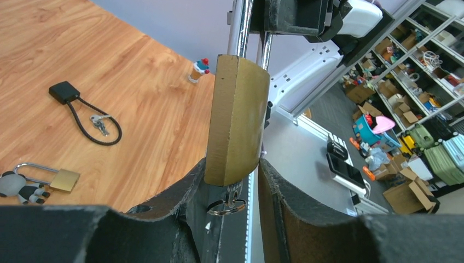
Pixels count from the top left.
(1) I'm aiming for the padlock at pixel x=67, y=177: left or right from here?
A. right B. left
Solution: B. left
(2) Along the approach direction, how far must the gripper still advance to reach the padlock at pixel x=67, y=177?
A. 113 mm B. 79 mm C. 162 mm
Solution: B. 79 mm
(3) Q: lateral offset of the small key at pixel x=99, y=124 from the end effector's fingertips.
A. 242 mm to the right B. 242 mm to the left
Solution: B. 242 mm to the left
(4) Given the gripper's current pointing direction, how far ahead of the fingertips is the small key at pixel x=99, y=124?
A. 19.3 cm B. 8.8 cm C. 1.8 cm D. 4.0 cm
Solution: A. 19.3 cm
